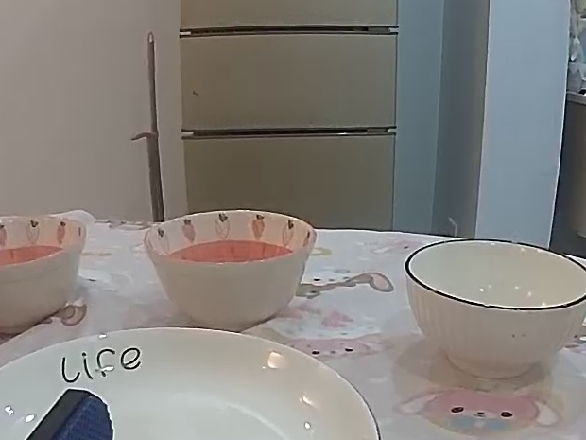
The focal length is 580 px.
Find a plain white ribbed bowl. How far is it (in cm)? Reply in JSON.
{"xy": [497, 281], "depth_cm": 38.5}
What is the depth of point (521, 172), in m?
1.54
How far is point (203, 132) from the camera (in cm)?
135.9
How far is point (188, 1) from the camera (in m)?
1.26
